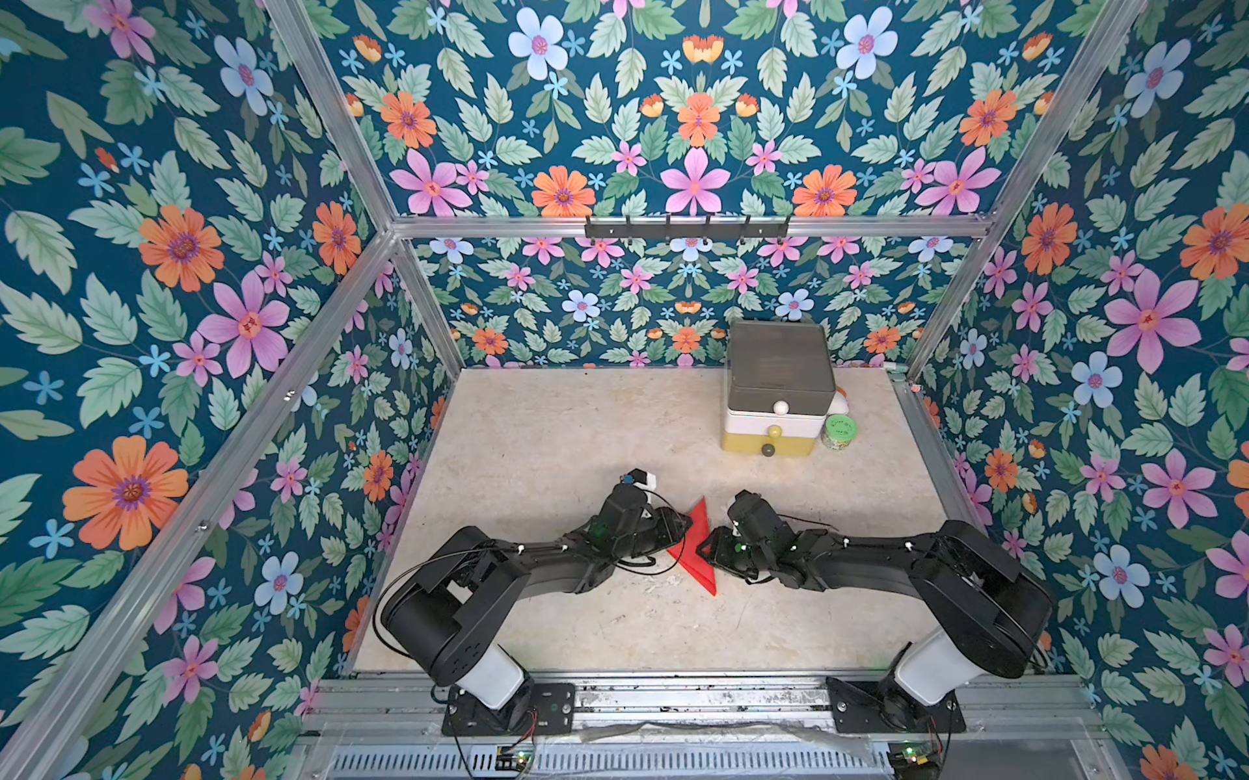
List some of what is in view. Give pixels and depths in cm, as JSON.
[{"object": "white orange object behind cabinet", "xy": [840, 403], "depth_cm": 110.4}, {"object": "black hook rail", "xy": [708, 229], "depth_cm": 93.4}, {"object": "small three-drawer cabinet", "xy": [780, 383], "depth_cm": 91.8}, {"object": "green lidded jar", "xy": [839, 431], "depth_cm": 104.5}, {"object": "aluminium front rail", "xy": [351, 714], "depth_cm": 76.5}]
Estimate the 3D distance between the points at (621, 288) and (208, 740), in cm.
97.4
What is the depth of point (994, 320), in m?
0.973
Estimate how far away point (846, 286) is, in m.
1.083
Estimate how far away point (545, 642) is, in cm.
82.4
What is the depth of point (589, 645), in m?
0.819
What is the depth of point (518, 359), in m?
1.241
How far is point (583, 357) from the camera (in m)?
1.235
